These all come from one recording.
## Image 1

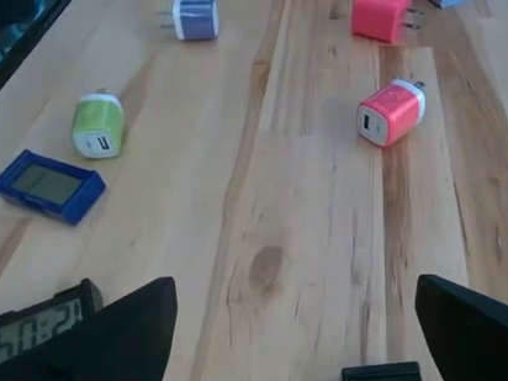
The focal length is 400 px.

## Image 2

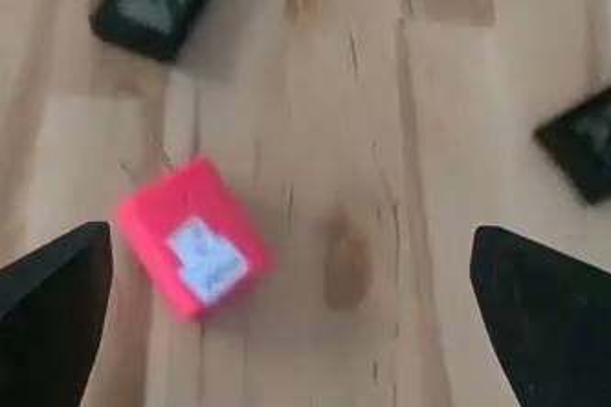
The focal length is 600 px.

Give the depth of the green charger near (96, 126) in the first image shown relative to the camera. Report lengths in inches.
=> 10.4
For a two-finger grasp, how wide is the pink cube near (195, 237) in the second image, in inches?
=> 1.3
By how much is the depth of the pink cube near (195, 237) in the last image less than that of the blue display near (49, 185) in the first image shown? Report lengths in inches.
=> 3.4
